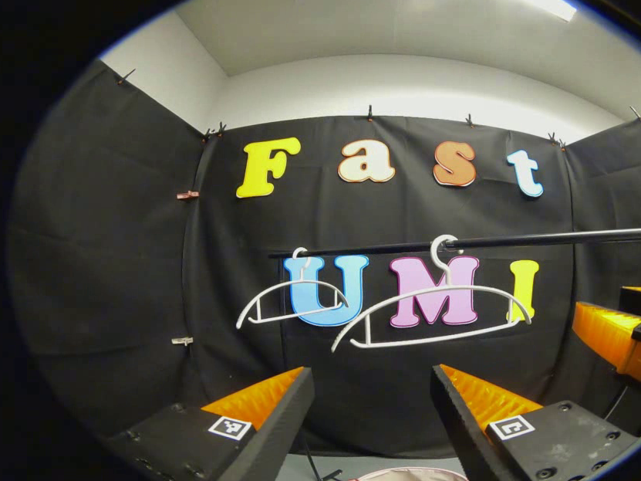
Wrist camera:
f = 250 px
The camera is separated from the spot at [379, 236] by 932mm.
Relative to the camera, the spot at [458, 265] sits at a depth of 834mm.
Measured point to point, the spot at [379, 236] and the spot at [436, 123] are 679mm apart.
The straight-line distance between the spot at [406, 414] and the spot at [277, 212] is 1155mm.
The estimated distance from the spot at [177, 302] to the spot at [458, 265] is 1258mm.
The image puts the spot at [187, 138] at a depth of 1134mm.
The depth of the spot at [436, 123] is 941mm.
The estimated depth of the spot at [406, 414] from the camera is 775mm.
